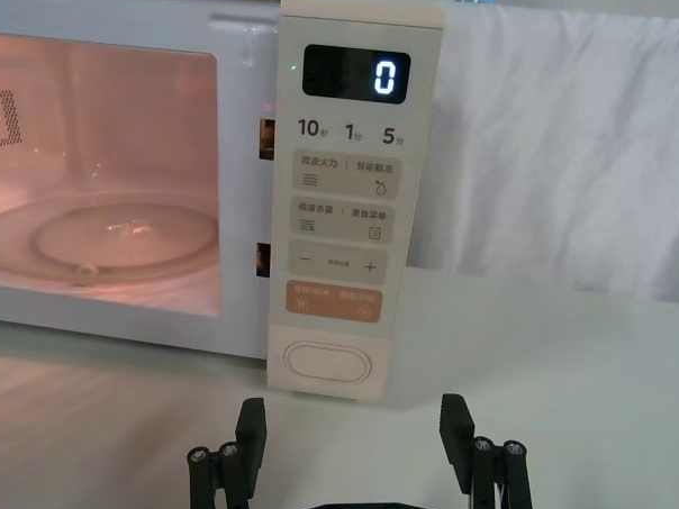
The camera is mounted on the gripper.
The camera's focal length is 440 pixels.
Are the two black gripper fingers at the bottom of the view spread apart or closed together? Spread apart
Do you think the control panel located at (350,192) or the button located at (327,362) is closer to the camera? the control panel
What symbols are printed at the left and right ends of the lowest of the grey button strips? A minus sign is on the left and a plus sign is on the right.
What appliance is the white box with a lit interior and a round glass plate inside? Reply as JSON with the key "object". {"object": "microwave oven"}
